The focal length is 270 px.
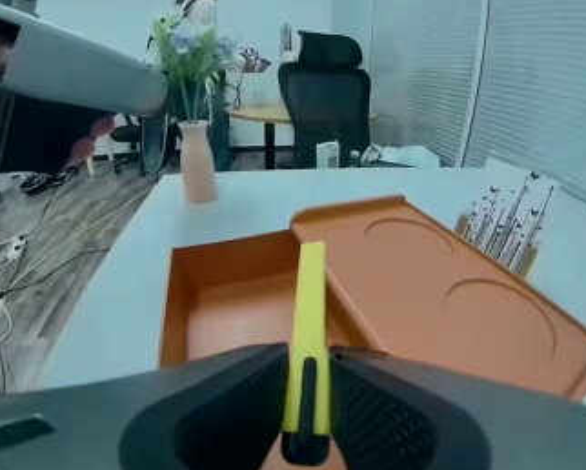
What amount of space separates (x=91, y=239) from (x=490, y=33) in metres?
2.55

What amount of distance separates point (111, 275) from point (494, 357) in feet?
1.20

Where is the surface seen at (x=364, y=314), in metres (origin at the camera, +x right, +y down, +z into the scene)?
(0.046, 0.052, 0.172)

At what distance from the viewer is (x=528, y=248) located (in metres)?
0.25

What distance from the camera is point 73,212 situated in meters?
2.17

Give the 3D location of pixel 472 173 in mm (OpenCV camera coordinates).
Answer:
(471, -153, 624)

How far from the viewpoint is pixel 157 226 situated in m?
0.39

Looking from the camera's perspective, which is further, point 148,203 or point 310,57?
point 310,57

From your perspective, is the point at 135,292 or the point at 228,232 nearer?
the point at 135,292

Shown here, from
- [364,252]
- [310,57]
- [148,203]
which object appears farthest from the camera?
[310,57]

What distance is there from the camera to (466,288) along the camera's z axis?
185mm

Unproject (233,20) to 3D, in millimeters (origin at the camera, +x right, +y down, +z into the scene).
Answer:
(-664, -2281, 2409)

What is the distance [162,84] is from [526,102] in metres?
1.00

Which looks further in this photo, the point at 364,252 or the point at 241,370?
the point at 364,252

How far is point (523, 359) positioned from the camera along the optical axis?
0.433ft

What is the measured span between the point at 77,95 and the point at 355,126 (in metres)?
1.30

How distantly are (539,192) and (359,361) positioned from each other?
30.5 cm

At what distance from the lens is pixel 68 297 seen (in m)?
1.27

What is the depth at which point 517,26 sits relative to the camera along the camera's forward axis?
1.864ft

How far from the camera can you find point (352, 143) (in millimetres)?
1253

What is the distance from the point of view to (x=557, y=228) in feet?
1.29

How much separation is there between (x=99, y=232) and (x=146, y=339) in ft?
6.98

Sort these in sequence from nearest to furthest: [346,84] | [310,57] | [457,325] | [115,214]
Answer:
1. [457,325]
2. [310,57]
3. [346,84]
4. [115,214]
